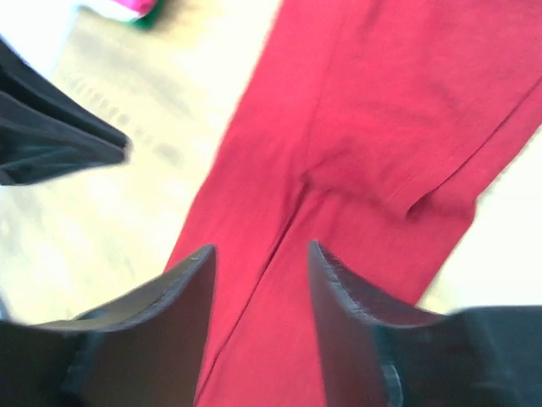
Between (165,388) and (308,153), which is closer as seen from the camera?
(165,388)

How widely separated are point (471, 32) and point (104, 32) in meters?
0.489

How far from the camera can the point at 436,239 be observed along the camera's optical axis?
0.851 ft

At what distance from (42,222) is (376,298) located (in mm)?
592

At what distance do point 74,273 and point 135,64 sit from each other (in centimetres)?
30.5

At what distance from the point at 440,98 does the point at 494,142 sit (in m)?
0.054

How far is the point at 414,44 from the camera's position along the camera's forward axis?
0.282m

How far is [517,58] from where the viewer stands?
246 millimetres

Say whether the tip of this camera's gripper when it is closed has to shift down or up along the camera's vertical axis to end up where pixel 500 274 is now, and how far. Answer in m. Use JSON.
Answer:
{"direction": "down", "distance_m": 0.030}

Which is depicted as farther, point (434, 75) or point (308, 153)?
point (308, 153)

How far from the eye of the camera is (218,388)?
1.113 feet

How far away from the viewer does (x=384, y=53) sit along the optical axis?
294 millimetres

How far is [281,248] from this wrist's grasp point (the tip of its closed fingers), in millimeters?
175

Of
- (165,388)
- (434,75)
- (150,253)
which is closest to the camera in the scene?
(165,388)

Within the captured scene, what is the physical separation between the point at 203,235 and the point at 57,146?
0.175m

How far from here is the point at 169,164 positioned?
405mm

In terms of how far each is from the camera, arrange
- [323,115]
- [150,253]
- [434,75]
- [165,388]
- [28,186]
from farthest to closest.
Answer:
[28,186]
[150,253]
[323,115]
[434,75]
[165,388]

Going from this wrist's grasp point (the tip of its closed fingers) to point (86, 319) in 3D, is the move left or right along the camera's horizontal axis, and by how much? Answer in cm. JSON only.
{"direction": "left", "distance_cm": 3.4}

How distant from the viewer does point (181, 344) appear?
94 mm

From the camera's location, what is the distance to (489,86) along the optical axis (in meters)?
0.253

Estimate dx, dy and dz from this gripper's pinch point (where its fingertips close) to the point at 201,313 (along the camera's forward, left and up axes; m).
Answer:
(-0.032, 0.020, -0.018)

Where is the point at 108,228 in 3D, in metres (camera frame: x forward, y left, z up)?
(0.448, 0.220, -0.030)

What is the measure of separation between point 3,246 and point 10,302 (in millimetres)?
100

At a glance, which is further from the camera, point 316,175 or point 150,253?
point 150,253

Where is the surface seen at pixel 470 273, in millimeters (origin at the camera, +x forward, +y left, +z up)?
(247, -147, -50)

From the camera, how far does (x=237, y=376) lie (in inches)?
12.98

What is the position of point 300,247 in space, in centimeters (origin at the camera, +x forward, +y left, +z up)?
(31.3, -2.6, -3.8)
